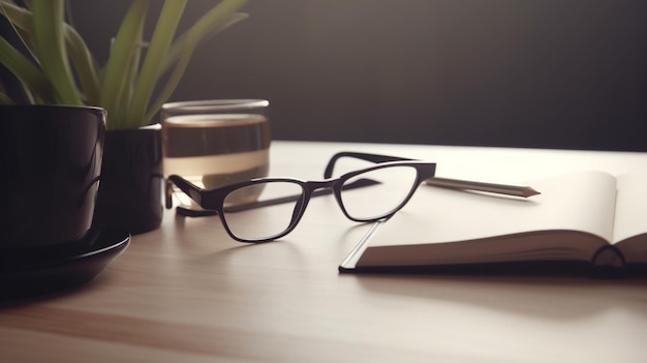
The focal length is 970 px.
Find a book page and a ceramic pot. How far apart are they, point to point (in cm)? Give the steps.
Book page: pixel (506, 219), depth ≈ 51.0 cm
Ceramic pot: pixel (131, 180), depth ≈ 56.3 cm
Gap across the image ≈ 20.8 cm
Depth gap = 56.3 - 51.0 = 5.3 cm
Total distance = √(gap across the image² + depth gap²) = √(20.8² + 5.3²) = 21.5 cm
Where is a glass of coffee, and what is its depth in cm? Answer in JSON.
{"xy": [216, 142], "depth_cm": 62.2}
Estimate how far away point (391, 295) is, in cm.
46.0
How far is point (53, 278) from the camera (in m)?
0.462
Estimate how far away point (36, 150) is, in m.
0.447
